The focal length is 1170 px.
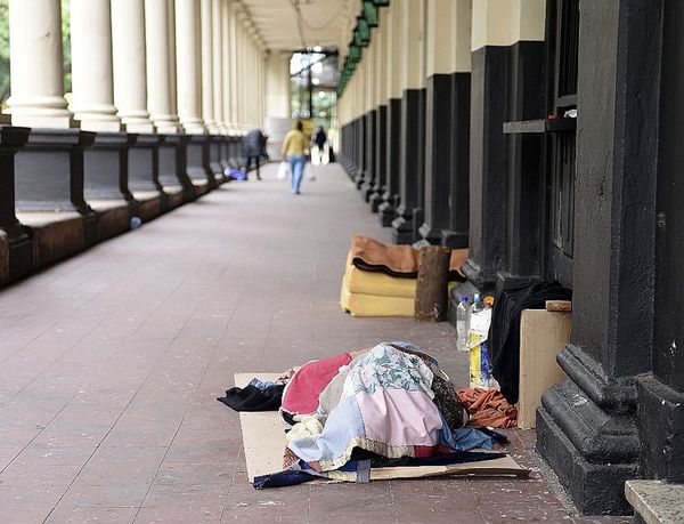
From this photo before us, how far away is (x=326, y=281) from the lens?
9.41m

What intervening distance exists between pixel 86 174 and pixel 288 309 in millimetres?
6942

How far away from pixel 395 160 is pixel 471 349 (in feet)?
32.2

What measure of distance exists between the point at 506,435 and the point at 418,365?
49 cm

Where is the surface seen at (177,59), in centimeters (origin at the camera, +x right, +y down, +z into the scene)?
(-326, -399, 2305)

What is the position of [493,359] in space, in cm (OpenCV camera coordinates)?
(69, 44, 534)

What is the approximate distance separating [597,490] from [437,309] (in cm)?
375

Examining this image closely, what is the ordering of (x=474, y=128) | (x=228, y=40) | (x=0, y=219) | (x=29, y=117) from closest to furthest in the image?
(x=474, y=128), (x=0, y=219), (x=29, y=117), (x=228, y=40)

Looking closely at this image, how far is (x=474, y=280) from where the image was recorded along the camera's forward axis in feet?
22.9

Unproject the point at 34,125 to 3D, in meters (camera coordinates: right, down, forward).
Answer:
(-3.04, -1.36, 11.55)

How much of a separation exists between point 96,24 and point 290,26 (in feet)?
103

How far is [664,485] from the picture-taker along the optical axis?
3.51m

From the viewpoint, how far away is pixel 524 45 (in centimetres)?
646

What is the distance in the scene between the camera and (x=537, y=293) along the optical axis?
209 inches

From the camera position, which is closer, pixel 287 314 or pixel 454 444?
pixel 454 444

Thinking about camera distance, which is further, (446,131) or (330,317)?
(446,131)

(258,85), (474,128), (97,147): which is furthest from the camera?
(258,85)

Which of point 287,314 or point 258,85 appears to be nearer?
point 287,314

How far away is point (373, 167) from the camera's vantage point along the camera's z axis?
2044 cm

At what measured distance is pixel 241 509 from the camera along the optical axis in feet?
12.6

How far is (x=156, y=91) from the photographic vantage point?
1947cm

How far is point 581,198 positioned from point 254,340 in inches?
118

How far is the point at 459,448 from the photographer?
175 inches
